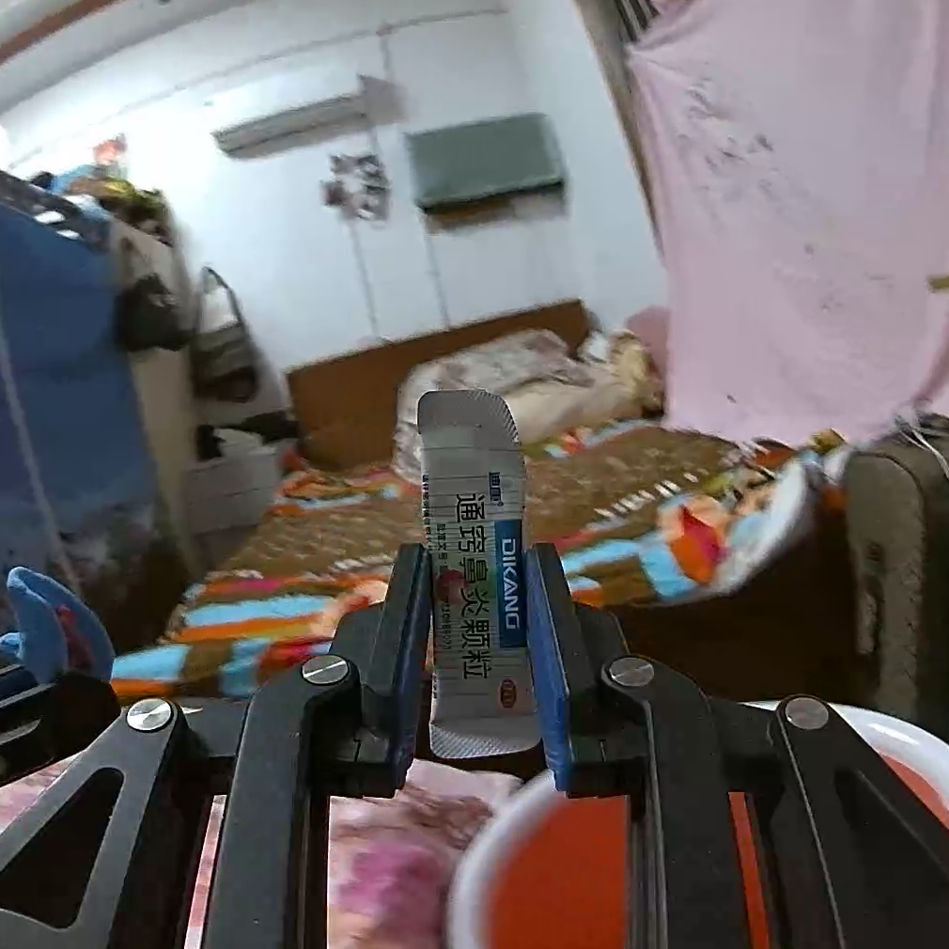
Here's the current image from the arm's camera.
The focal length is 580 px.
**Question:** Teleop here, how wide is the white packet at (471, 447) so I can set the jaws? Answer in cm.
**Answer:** 1.8 cm

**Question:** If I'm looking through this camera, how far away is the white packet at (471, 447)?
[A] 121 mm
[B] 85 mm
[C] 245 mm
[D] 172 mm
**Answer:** A

